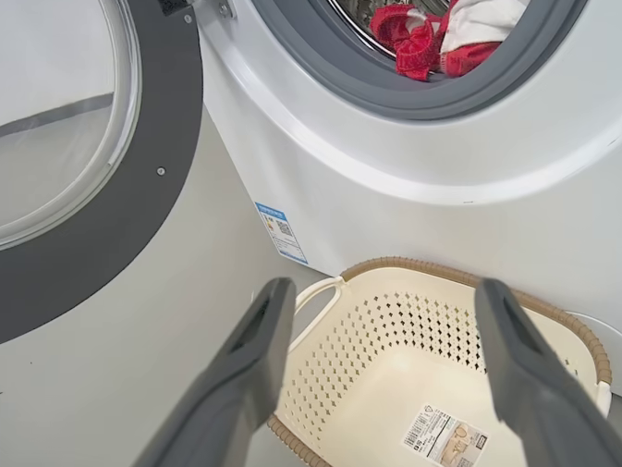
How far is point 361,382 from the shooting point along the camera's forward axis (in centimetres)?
56.8

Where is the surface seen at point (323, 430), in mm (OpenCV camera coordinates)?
(14, 233, 524)

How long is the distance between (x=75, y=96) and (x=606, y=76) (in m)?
0.45

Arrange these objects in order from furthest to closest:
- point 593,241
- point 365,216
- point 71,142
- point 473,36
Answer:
point 365,216 → point 71,142 → point 473,36 → point 593,241

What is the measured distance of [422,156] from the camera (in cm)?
43.5

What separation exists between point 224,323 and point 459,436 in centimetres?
41.2

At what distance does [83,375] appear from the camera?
0.75m

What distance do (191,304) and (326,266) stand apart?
0.26m

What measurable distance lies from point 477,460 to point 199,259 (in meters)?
0.62

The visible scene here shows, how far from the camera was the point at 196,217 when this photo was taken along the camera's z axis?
1026 mm

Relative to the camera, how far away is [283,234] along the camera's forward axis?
721mm

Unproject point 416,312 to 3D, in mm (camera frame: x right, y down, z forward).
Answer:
(129, 97, 540)

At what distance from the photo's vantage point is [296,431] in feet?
1.52

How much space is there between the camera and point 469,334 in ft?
1.65

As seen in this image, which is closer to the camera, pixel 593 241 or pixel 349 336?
pixel 593 241

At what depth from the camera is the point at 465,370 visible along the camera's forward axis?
531 millimetres

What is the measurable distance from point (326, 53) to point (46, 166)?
0.29 metres

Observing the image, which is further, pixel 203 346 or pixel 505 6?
pixel 203 346

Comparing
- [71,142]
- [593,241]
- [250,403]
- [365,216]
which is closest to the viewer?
[250,403]

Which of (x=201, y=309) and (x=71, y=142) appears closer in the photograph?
(x=71, y=142)

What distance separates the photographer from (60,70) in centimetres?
44.6

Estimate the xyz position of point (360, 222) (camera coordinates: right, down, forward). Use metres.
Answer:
(0.061, -0.013, 0.549)

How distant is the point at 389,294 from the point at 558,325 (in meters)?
0.20
